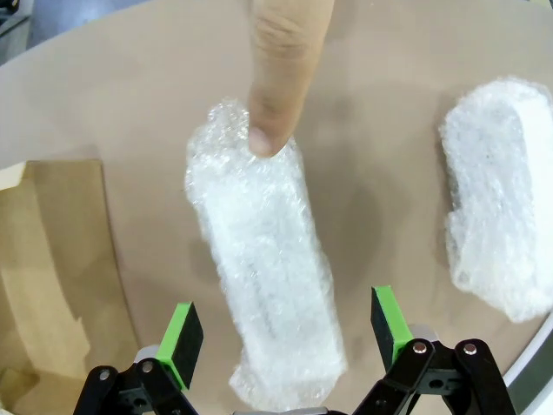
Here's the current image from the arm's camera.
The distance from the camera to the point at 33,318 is 10.3 in.
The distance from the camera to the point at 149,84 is 9.0 in.
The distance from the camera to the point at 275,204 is 6.1 in.
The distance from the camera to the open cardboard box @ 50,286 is 10.0 in.
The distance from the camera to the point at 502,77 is 8.2 in.
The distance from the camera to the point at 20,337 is 10.4 in.
